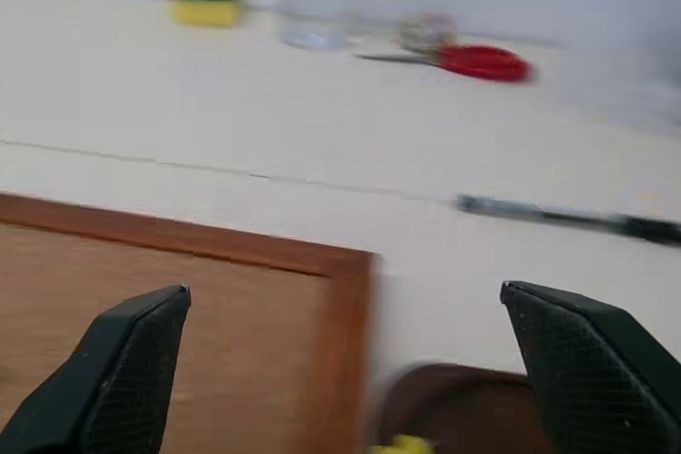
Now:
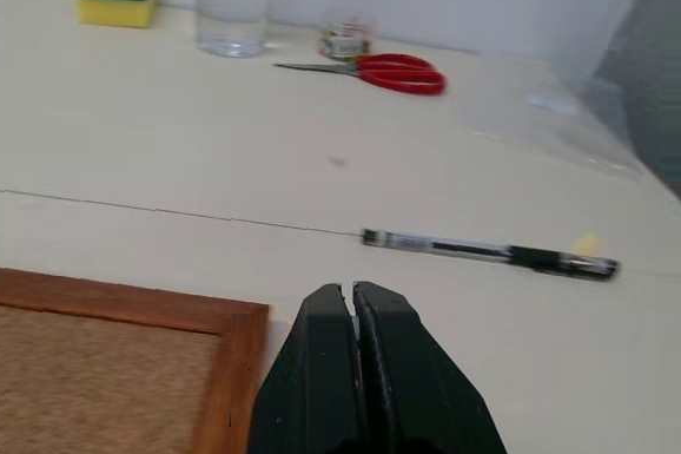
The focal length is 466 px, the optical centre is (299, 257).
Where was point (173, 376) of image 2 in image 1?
[287, 311]
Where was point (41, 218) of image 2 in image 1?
[148, 180]
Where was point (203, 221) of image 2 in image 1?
[299, 186]
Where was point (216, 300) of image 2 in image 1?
[323, 246]
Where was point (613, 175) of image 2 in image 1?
out of view
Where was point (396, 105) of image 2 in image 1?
[482, 90]
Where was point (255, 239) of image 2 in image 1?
[351, 203]
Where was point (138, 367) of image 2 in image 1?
[252, 301]
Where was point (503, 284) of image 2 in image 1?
[616, 253]
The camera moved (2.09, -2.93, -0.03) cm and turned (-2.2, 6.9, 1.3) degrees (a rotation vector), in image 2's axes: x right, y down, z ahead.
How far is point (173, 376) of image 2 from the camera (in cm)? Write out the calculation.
Same point in image 1: (287, 311)
Lens distortion: small
Without the rotation = (287, 311) rotated by (2.2, -6.9, -1.3) degrees = (232, 294)
Parallax in y = 294 - 376 = -82 px
Pixels from centre = 294 - 257 = 37 px
Depth = (focal length * move down - pixels from centre * move ahead) / parallax = (466 * (-2.93) - 37 * (-0.03)) / (-82) = (-1365.38 - (-1.11)) / (-82) = -1364.27 / (-82) = 16.6 cm
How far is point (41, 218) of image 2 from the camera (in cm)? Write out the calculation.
Same point in image 1: (148, 180)
Lens distortion: small
Without the rotation = (148, 180) rotated by (2.2, -6.9, -1.3) degrees = (80, 162)
Parallax in y = 162 - 218 = -56 px
Pixels from centre = 162 - 257 = -95 px
Depth = (focal length * move down - pixels from centre * move ahead) / parallax = (466 * (-2.93) - (-95) * (-0.03)) / (-56) = (-1365.38 - 2.85) / (-56) = -1368.23 / (-56) = 24.4 cm
